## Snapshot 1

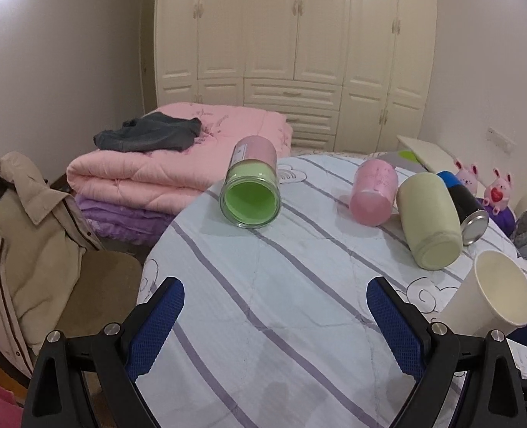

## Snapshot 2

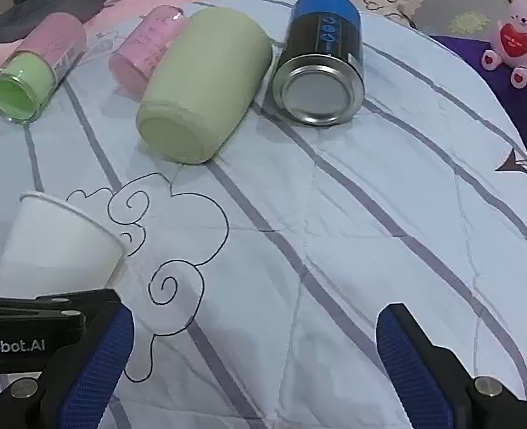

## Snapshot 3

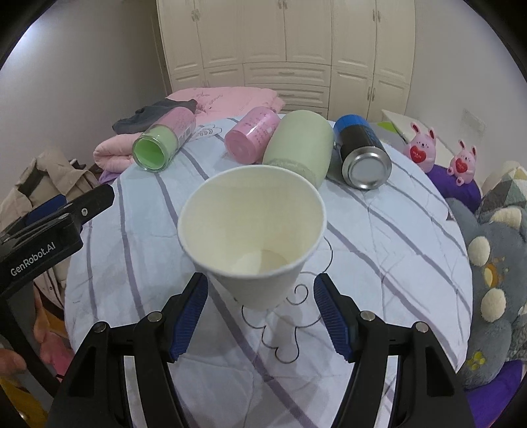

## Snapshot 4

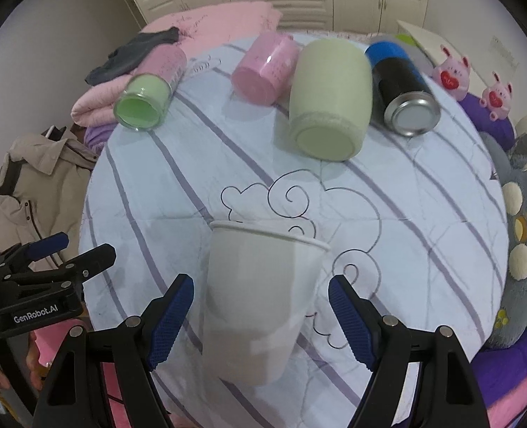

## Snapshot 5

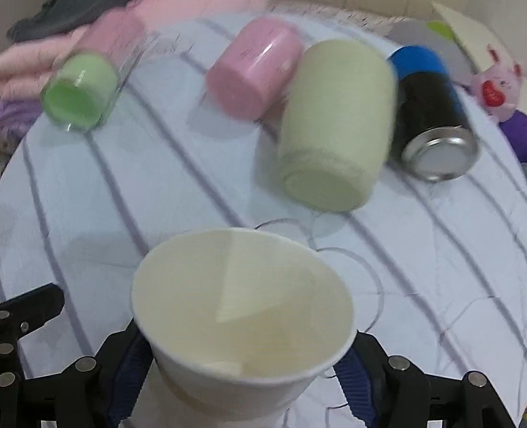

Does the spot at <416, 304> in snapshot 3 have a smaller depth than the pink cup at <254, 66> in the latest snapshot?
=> Yep
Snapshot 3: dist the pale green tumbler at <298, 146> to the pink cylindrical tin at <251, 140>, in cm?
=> ~7.6 centimetres
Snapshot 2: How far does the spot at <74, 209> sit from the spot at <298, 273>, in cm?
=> ~12.7 centimetres
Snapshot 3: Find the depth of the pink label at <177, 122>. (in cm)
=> ~29.7 centimetres
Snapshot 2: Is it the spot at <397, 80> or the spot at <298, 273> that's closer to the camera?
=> The spot at <298, 273>
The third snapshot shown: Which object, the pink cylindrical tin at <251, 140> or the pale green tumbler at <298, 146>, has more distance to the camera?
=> The pink cylindrical tin
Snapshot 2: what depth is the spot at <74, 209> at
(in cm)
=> ~18.7 centimetres
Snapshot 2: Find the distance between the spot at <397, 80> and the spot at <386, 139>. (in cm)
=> ~7.4 centimetres
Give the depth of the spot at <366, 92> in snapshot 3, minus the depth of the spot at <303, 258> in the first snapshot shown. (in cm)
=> 116.5 centimetres
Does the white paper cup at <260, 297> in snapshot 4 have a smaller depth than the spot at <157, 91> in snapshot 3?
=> Yep
